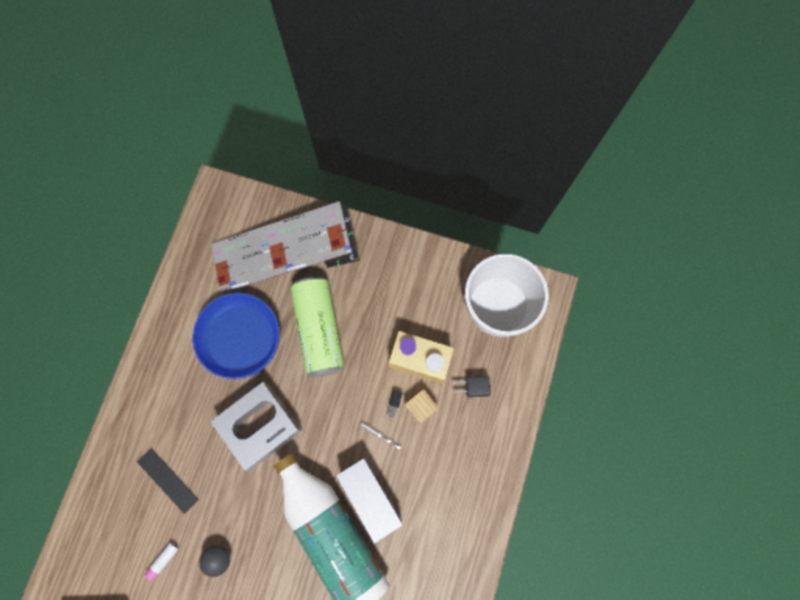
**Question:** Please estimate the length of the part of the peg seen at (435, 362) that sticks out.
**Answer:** 1.9 cm

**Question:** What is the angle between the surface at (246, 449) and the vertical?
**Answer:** 89 degrees

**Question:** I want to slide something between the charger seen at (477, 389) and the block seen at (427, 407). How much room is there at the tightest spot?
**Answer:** 3.1 cm

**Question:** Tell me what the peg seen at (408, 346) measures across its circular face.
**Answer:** 2.3 cm

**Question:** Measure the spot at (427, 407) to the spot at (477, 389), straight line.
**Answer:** 7.3 cm

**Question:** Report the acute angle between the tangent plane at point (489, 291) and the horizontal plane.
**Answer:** 1 degree

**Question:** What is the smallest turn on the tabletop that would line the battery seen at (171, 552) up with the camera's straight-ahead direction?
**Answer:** 38 degrees

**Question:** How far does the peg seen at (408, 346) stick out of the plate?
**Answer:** 1.3 cm

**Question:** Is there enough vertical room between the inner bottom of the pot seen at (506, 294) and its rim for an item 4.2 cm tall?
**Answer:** yes

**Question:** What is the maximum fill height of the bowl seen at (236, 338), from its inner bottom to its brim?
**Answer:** 2.5 cm

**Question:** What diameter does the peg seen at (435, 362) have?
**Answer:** 2.3 cm

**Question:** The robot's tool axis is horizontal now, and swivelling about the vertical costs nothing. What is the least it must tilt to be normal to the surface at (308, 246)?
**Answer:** 75 degrees

